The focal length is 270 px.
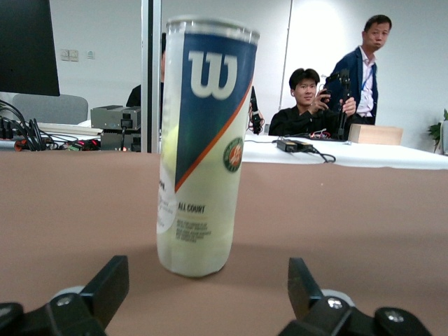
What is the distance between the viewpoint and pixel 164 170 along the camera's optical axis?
23.0 cm

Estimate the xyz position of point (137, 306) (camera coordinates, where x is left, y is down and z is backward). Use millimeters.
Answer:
(67, 103, -205)

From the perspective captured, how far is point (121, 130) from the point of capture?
0.735m

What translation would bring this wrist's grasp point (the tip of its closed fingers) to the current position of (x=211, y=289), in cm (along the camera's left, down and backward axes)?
(0.2, 3.8, -6.6)

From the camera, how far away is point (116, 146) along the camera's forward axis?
2.390 feet

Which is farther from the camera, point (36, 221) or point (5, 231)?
point (36, 221)

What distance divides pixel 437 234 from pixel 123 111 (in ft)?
2.344

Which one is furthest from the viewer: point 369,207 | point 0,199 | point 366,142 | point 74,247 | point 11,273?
point 366,142

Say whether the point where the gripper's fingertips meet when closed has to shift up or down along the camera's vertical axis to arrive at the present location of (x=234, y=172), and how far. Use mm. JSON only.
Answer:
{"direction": "up", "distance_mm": 62}

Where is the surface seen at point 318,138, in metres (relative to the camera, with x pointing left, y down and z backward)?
(-0.478, -0.169, -1.396)

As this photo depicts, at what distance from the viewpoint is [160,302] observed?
0.211 m

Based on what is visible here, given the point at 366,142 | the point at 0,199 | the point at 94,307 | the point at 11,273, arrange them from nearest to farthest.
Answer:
the point at 94,307 → the point at 11,273 → the point at 0,199 → the point at 366,142

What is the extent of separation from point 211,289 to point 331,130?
4.724ft

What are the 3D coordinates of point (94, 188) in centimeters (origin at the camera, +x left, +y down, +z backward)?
(21.7, 2.9, -44.3)

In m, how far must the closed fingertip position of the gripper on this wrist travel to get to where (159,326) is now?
0.064

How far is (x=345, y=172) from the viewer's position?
2.276 feet

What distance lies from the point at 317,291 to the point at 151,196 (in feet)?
1.140

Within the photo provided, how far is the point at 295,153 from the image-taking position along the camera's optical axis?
0.957m

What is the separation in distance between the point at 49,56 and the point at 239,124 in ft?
3.098

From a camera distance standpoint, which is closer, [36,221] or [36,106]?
[36,221]

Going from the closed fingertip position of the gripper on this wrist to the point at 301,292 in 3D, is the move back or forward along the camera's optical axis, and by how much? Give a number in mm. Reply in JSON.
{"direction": "back", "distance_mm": 41}

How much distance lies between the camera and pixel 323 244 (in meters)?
0.321

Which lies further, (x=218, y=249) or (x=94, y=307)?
(x=218, y=249)

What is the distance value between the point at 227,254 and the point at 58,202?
27.0cm

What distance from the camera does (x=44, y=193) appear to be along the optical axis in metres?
0.408

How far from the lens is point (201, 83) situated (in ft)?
0.649

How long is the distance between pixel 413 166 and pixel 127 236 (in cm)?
93.8
